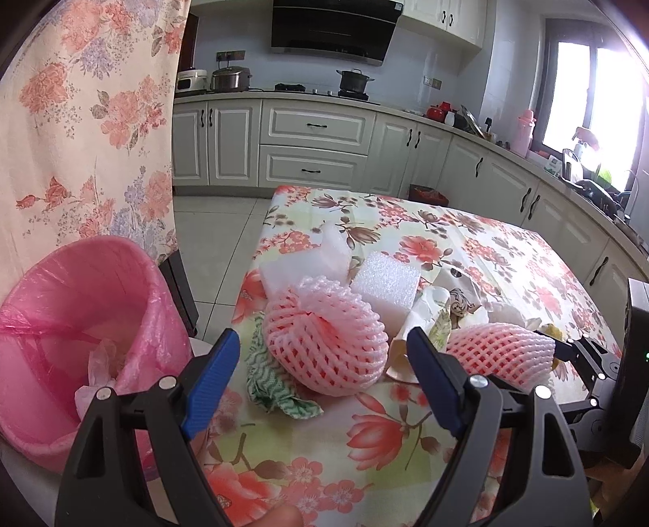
- Which is closer to where the photo was taken from, the tiled floor located at x=215, y=243 or the floral table located at x=385, y=450?
(A) the tiled floor
(B) the floral table
- B
- What's the depth to the green-striped cloth located at x=272, y=377?
(A) 0.28 m
(B) 0.16 m
- B
- Measure the straight-line distance from the floral table located at x=385, y=450 to the green-striped cloth located at x=272, y=377.
(A) 0.11 m
(B) 0.34 m
(C) 0.61 m
(D) 0.20 m
- A
